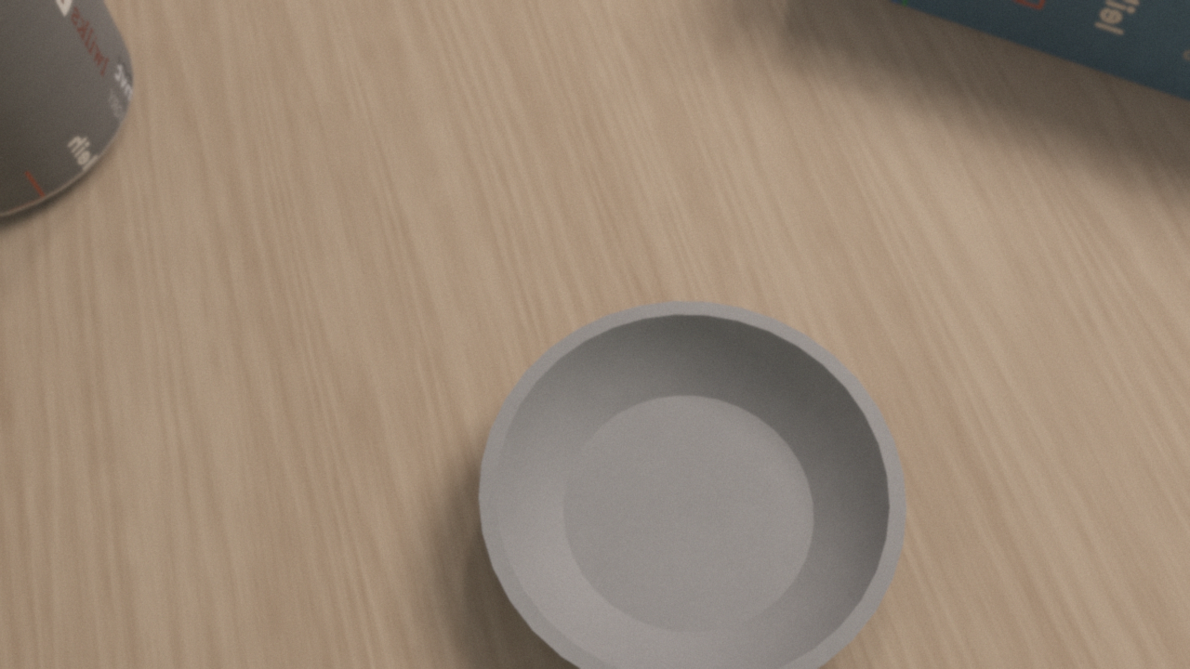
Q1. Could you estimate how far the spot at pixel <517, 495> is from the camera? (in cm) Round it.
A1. 23

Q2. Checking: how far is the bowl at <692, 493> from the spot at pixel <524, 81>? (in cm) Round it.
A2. 11

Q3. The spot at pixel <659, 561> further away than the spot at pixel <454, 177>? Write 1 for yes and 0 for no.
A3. 0

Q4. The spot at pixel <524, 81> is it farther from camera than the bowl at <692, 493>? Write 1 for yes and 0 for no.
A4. 1

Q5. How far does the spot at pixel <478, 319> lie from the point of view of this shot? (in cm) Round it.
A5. 26

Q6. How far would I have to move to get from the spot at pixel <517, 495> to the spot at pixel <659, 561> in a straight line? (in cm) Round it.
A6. 3

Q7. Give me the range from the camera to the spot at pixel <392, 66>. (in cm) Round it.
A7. 29

